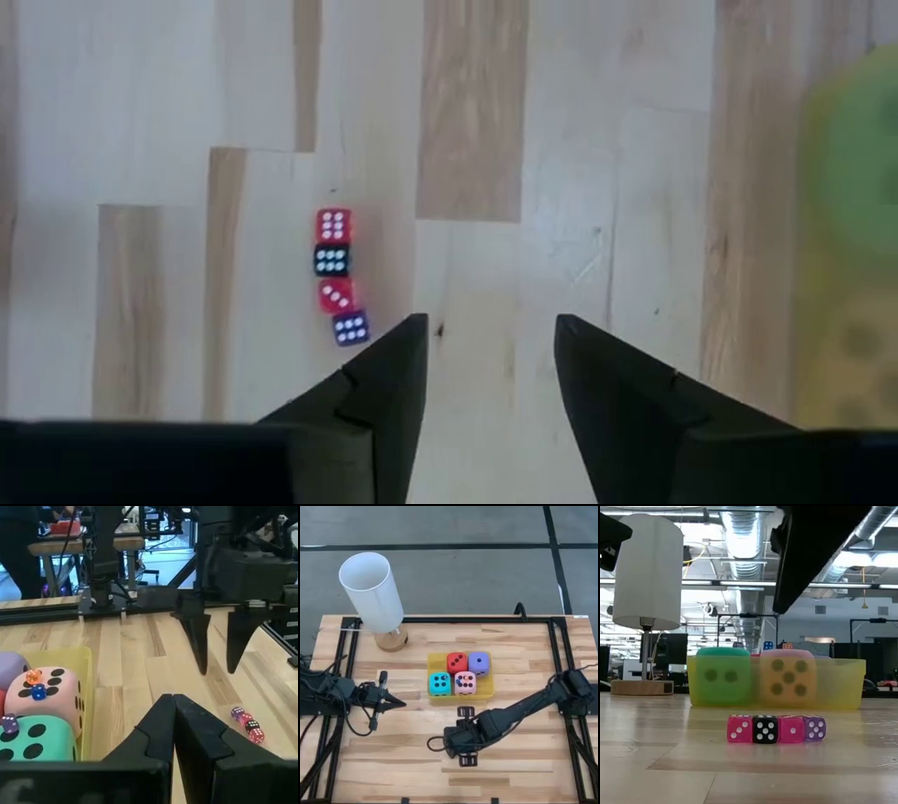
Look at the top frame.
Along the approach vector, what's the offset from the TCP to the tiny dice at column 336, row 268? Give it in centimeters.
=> Around 7.5 cm forward.
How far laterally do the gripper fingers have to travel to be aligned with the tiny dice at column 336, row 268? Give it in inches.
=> Approximately 2.3 in to the left.
